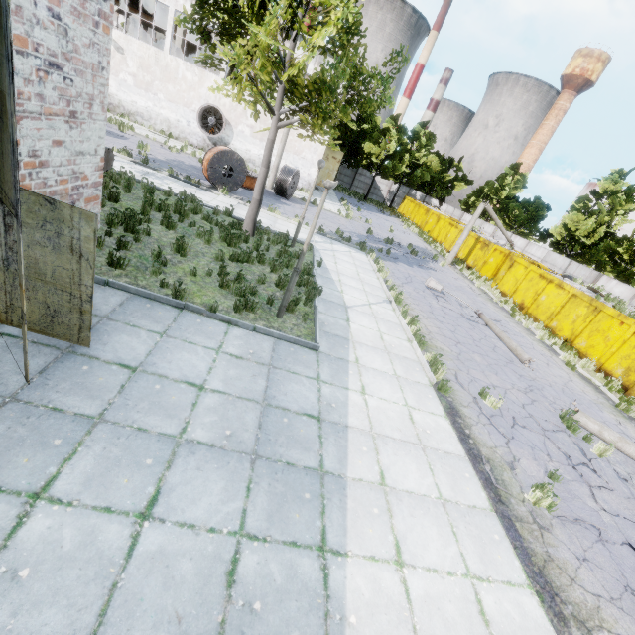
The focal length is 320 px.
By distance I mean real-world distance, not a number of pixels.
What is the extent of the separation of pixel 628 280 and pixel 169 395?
34328 mm

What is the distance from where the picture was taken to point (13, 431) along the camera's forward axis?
11.5 feet

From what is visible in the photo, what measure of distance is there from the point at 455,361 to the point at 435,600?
6.81m

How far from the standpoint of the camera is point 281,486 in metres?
4.12

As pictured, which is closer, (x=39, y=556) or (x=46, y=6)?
(x=39, y=556)

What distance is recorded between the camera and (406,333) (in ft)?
32.4

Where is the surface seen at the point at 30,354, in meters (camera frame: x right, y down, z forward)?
(-3.96, 0.51, 4.38)

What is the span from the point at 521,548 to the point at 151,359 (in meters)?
6.35

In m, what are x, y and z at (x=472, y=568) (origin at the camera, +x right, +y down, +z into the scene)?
(2.03, 3.28, 4.16)

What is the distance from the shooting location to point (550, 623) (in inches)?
155

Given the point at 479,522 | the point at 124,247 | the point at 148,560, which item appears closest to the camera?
the point at 148,560

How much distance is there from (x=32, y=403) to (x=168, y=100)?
28304mm

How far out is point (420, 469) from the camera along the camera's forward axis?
5285 millimetres

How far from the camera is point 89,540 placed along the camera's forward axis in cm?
297

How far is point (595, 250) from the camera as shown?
28.0 meters

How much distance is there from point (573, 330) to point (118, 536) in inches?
771

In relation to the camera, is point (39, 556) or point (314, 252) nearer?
point (39, 556)

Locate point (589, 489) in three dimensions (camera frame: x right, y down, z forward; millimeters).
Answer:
(5660, 3577, 6598)

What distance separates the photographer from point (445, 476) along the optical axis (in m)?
5.37

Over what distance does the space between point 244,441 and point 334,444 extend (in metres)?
1.45

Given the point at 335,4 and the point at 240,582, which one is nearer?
the point at 240,582

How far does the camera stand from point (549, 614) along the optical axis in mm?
4016

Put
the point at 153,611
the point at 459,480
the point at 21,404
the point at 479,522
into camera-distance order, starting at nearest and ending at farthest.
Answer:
1. the point at 153,611
2. the point at 21,404
3. the point at 479,522
4. the point at 459,480
